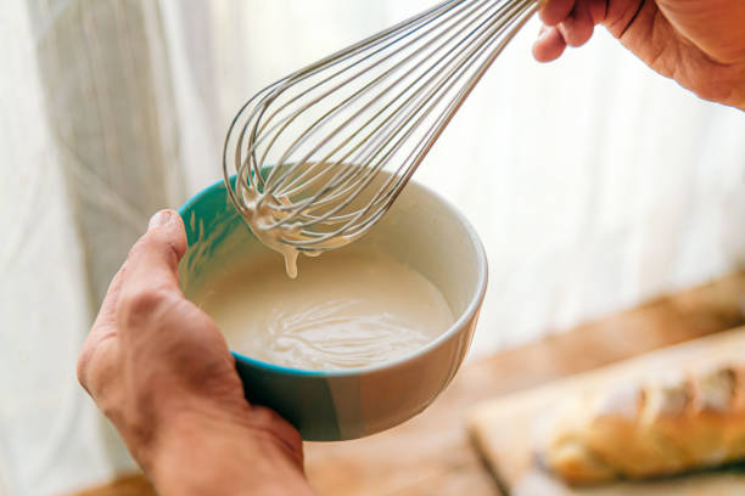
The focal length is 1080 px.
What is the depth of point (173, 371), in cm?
47.9
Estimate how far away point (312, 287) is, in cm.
58.7
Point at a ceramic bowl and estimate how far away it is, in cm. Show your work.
Location: (369, 385)
Edge pixels: (184, 291), (474, 330)
Span in the image = √((474 - 184)² + (330 - 291)²) = 293 px
Actual span ≈ 13.5 cm
Depth = focal length × actual span / span in the image = 1080 × 13.5 / 293 = 49.8 cm
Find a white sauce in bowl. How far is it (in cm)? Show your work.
Location: (328, 310)
Edge pixels: (194, 298), (452, 315)
Span in the image = √((452 - 194)² + (315 - 298)²) = 259 px
Actual span ≈ 13.9 cm
Depth = focal length × actual span / span in the image = 1080 × 13.9 / 259 = 58.0 cm
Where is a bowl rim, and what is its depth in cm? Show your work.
Location: (402, 359)
Edge pixels: (185, 225), (482, 298)
Span in the image = √((482 - 185)² + (298 - 225)²) = 306 px
Actual span ≈ 14.0 cm
Depth = focal length × actual span / span in the image = 1080 × 14.0 / 306 = 49.4 cm
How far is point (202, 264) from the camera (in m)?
0.575
